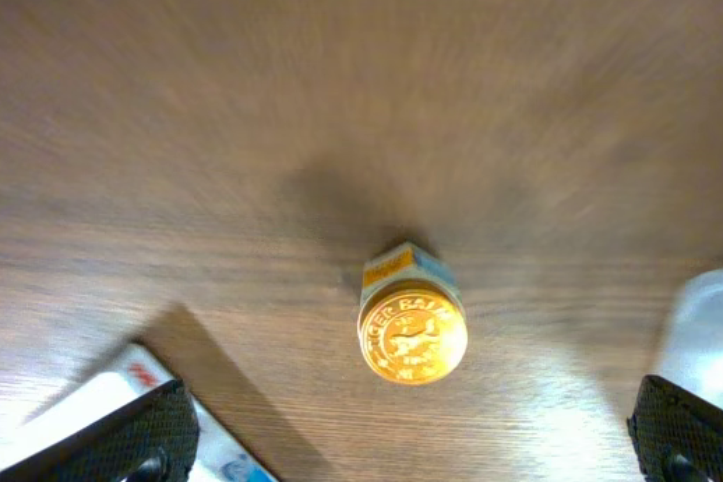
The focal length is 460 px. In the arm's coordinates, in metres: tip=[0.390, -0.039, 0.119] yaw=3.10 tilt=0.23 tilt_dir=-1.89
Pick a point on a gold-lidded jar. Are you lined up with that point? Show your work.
Gold-lidded jar: at (412, 326)
Spot straight below the gripper: (403, 283)
Error right in the picture ≈ 0.004 m
Error up in the picture ≈ -0.015 m
Picture right, in the arm's axes = (cos(yaw), sin(yaw)) = (cos(3.10), sin(3.10)) = (-0.999, 0.042)
Picture up, in the arm's axes = (-sin(yaw), cos(yaw)) = (-0.042, -0.999)
Move = error right * picture right + error up * picture up = 0.004 * (-0.999, 0.042) + (-0.015) * (-0.042, -0.999) = (-0.003, 0.015) m
New position = tip + move = (0.390, -0.039) + (-0.003, 0.015) = (0.387, -0.024) m
Length of the move = sqrt((-0.003)^2 + 0.015^2) = 0.015 m
Lined up (within 0.02 m)? 0.015 < 0.02, so yes
